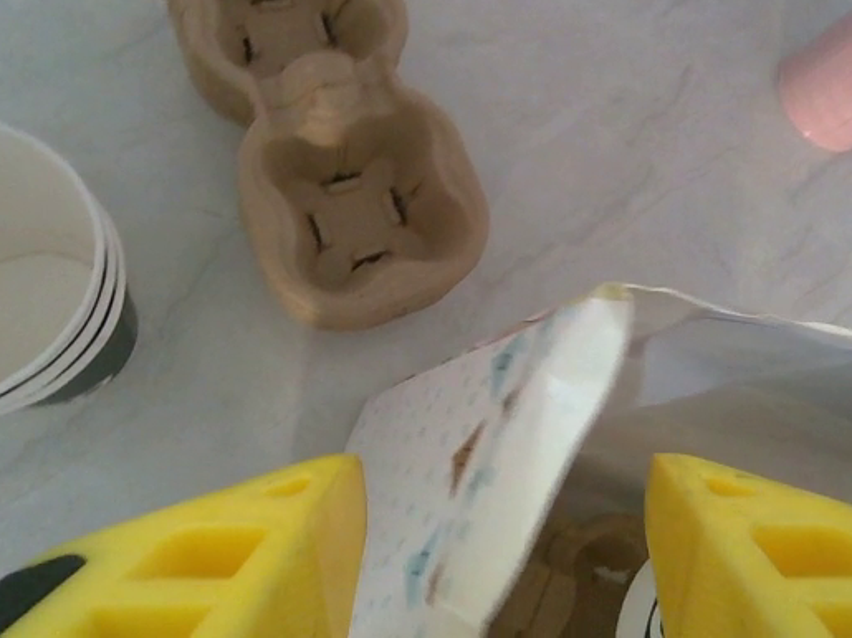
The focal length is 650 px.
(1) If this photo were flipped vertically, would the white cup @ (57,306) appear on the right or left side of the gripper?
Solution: Left.
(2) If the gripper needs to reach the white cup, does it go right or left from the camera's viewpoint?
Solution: Left.
